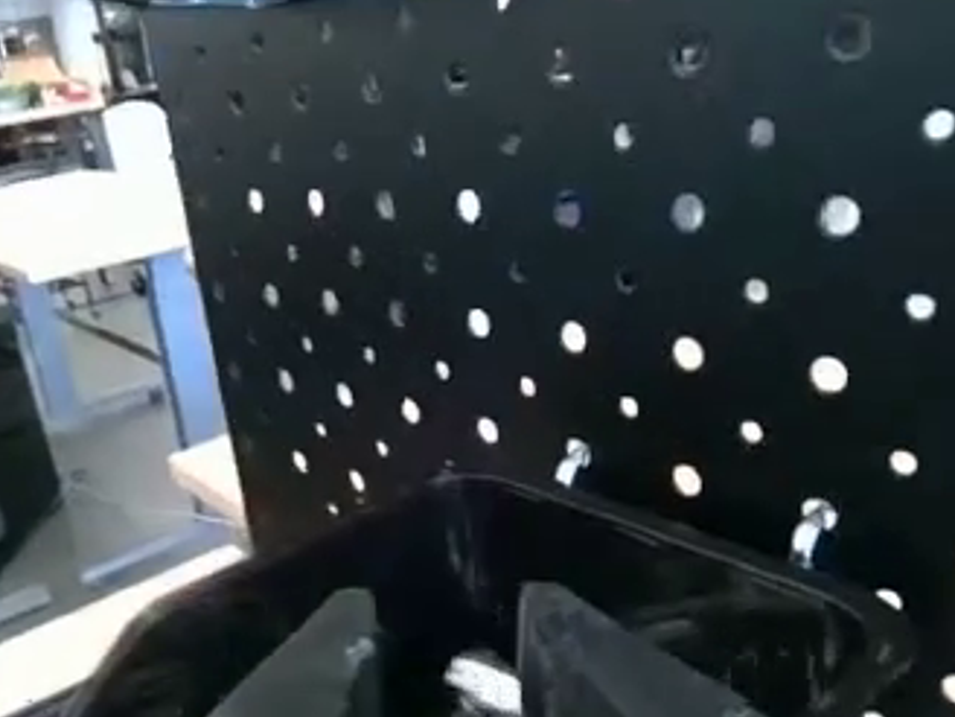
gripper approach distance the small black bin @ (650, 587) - 0.061 metres.
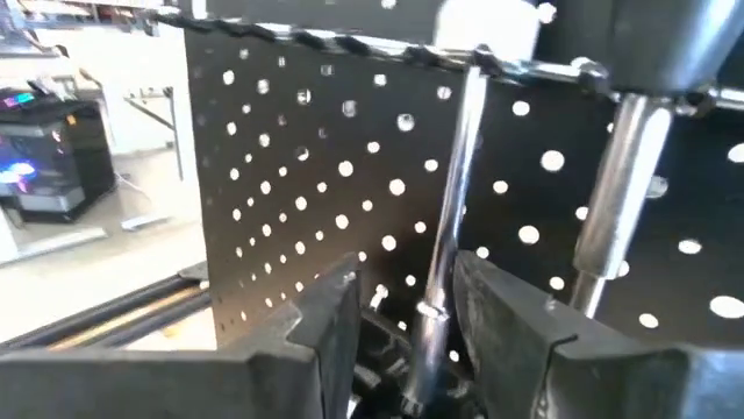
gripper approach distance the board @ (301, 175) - 0.074 metres.
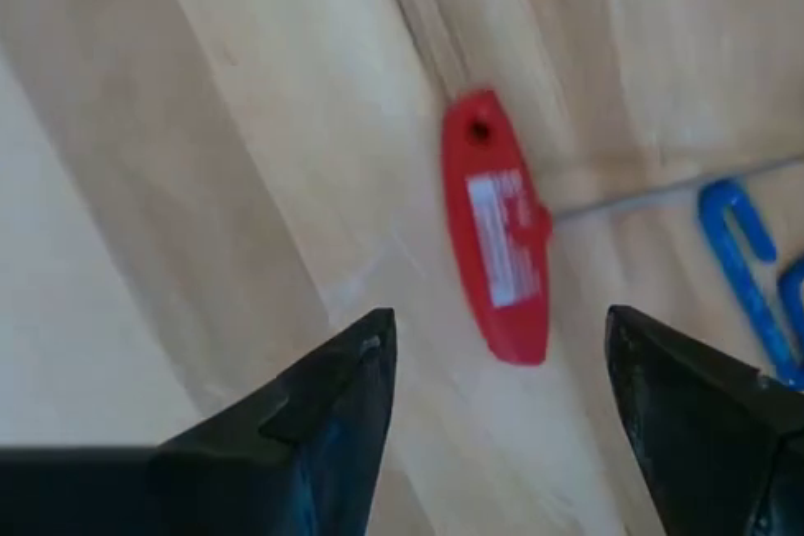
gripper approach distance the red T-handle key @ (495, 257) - 0.038 metres.
